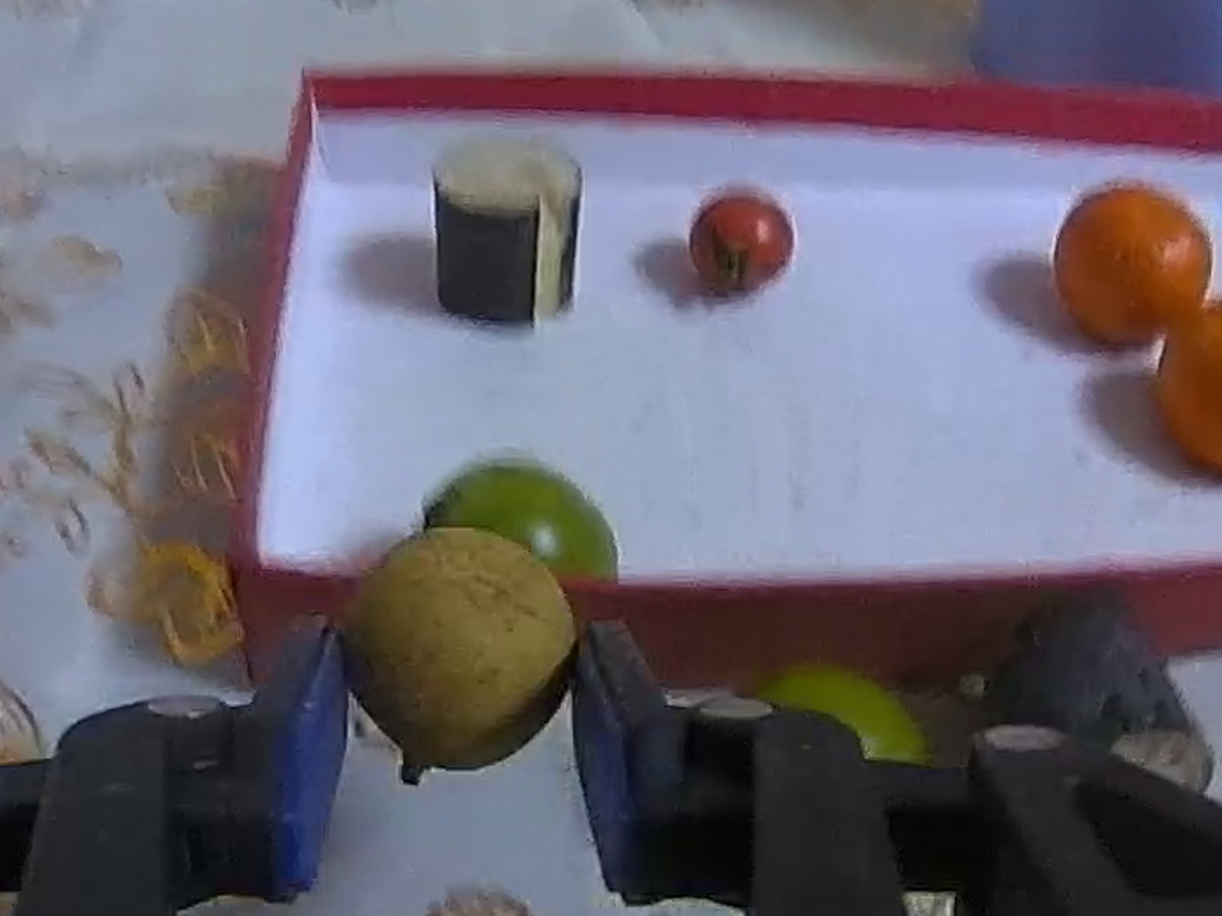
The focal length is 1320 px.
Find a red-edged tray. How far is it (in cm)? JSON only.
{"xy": [870, 458], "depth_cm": 28.1}
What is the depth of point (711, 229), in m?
0.318
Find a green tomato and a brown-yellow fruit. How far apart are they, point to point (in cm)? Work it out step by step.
Green tomato: pixel (526, 490), depth ≈ 22.6 cm
Brown-yellow fruit: pixel (458, 626), depth ≈ 13.8 cm
Difference across the image ≈ 1.2 cm
Depth difference = 22.6 - 13.8 = 8.8 cm
Straight-line distance = √(difference across the image² + depth difference²) = √(1.2² + 8.8²) = 8.9 cm
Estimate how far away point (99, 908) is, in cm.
7.2
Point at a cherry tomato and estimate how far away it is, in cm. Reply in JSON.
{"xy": [743, 236], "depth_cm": 31.6}
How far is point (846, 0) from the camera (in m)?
0.521
